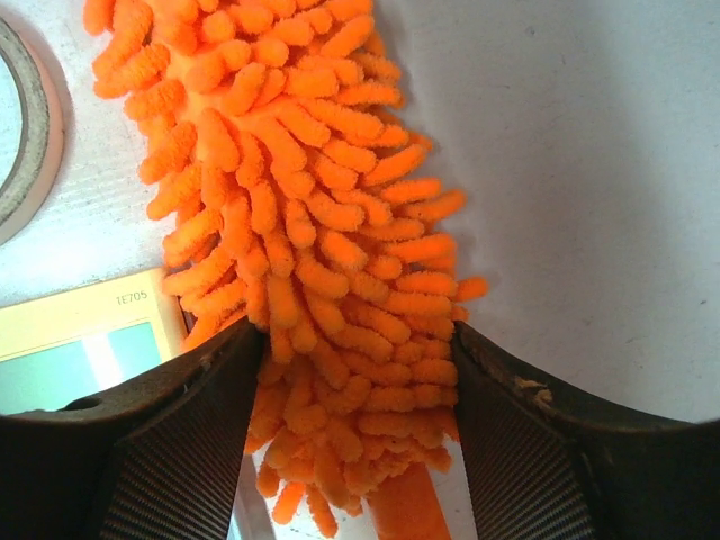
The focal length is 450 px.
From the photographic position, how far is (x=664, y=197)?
0.187 m

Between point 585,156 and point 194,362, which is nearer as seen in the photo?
point 194,362

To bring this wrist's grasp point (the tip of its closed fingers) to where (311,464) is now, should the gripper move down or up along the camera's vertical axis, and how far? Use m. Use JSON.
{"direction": "down", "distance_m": 0.038}

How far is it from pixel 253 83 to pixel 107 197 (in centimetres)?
7.3

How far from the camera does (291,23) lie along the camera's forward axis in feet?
0.413

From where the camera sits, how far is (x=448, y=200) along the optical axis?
0.151m

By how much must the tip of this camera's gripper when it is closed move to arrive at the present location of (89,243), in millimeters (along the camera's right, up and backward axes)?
(-92, 28, -5)

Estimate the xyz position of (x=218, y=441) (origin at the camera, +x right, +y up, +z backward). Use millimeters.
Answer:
(-33, -39, -105)

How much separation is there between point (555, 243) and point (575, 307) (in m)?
0.027

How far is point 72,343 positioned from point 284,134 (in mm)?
94

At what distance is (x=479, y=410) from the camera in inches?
4.29

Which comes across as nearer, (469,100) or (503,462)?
(503,462)

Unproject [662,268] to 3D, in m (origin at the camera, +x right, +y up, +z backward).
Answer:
(0.128, 0.003, -0.187)

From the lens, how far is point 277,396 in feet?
0.424

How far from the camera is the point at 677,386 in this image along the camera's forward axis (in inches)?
7.34

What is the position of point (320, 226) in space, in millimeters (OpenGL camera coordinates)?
(-11, 14, -129)

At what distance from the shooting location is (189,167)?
0.130m

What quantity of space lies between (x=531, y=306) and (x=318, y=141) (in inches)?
4.25

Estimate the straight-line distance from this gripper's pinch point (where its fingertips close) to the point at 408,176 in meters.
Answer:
0.063

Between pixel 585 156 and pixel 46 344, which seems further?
pixel 585 156

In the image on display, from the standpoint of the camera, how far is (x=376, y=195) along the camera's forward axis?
0.449ft

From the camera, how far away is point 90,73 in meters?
0.155

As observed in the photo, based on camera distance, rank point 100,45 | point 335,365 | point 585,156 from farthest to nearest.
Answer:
point 585,156 → point 100,45 → point 335,365

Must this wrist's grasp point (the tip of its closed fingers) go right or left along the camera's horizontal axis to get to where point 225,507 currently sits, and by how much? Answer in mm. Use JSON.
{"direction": "left", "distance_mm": 32}

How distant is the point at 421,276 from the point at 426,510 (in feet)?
0.245

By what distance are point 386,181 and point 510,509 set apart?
0.305 feet

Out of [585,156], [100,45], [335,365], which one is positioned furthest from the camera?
[585,156]
